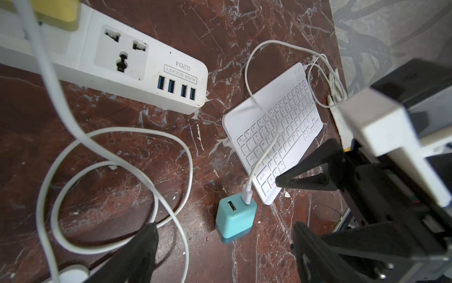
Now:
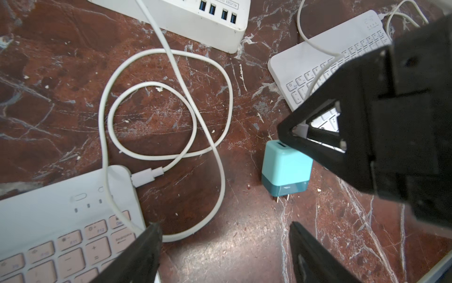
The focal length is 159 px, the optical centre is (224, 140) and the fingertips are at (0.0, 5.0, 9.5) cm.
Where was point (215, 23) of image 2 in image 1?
[174, 101]
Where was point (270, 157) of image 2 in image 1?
[222, 218]
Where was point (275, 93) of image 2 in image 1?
[227, 147]
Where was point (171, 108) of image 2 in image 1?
[129, 185]
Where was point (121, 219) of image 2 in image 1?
out of view
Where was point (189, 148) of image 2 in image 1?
[154, 220]
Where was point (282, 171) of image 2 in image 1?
[230, 228]
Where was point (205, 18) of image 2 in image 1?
[163, 97]
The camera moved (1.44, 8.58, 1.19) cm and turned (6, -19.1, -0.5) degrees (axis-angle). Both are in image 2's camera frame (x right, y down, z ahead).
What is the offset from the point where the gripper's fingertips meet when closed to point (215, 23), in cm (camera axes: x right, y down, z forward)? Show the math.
Same point in image 1: (174, 101)
Lens distortion: small
Without the rotation = (174, 101) rotated by (-6, 19.1, 0.5) degrees = (229, 120)
Disparity in y = 120 − 23 = 97 px
Pixels from centre = 120 − 140 = -20 px
Depth = (focal length × move down − pixels from centre × move ahead) / disparity = (159 × 8.58 − (-20) × 1.19) / 97 = (1364.22 − (-23.8)) / 97 = 1388.02 / 97 = 14.3 cm
Right of the camera ≈ -0.9 cm
Down from the camera ≈ -9.9 cm
From the fingertips = (right, down, depth) − fingertips = (-0.9, -9.9, 14.3) − (0.0, 5.0, 9.5) = (-0.9, -14.9, 4.8) cm
Is that point where the fingertips would close? no
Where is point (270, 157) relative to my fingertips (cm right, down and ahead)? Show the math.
Same point in image 1: (222, 218)
Lens distortion: small
Without the rotation = (222, 218) rotated by (-6, 19.1, 0.5) degrees = (278, 245)
Disparity in y = 245 − 157 = 88 px
Pixels from centre = 245 − 140 = 105 px
Depth = (focal length × move down − pixels from centre × move ahead) / disparity = (159 × 8.58 − 105 × 1.19) / 88 = (1364.22 − 124.95) / 88 = 1239.27 / 88 = 14.1 cm
Right of the camera = (x − centre x) × depth / focal length = (270 − 224) × 14.1 / 159 = 4.1 cm
Down from the camera = (y − centre y) × depth / focal length = (157 − 140) × 14.1 / 159 = 1.5 cm
From the fingertips = (right, down, depth) − fingertips = (4.1, 1.5, 14.1) − (0.0, 5.0, 9.5) = (4.1, -3.5, 4.6) cm
Is that point where the fingertips would close? no
